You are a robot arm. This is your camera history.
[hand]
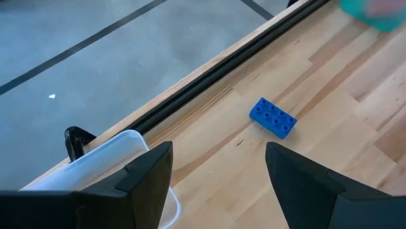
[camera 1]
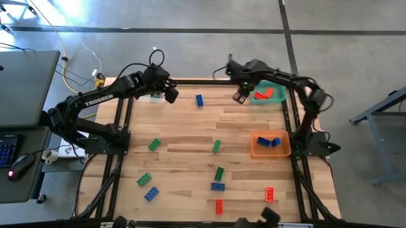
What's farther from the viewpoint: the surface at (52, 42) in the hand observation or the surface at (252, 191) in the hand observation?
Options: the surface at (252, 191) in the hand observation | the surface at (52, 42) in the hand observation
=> the surface at (52, 42) in the hand observation
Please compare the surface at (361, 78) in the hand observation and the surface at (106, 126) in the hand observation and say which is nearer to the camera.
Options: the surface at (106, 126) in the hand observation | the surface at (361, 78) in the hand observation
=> the surface at (361, 78) in the hand observation
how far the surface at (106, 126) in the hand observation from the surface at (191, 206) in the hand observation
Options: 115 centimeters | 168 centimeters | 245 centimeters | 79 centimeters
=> 115 centimeters
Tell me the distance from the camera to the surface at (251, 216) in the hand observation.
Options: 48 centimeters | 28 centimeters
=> 28 centimeters
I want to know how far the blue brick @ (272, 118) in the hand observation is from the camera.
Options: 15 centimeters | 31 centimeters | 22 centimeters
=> 31 centimeters
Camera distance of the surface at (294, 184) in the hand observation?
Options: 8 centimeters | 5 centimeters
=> 8 centimeters
